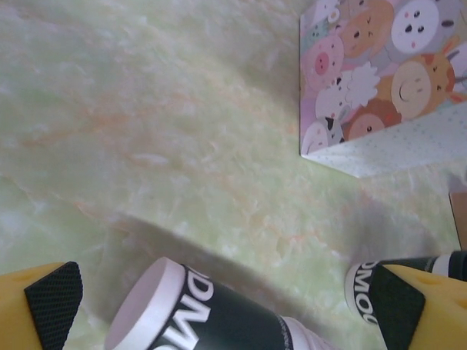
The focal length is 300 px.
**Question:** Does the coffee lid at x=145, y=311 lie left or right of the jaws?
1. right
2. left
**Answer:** 2

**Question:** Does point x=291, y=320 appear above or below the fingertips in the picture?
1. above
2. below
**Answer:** 2

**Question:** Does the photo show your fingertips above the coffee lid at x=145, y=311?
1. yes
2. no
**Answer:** 1

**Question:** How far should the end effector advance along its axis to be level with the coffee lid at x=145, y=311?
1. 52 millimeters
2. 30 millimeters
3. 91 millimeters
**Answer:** 2

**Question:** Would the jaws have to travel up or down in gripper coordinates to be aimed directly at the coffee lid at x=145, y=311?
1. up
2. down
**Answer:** 2

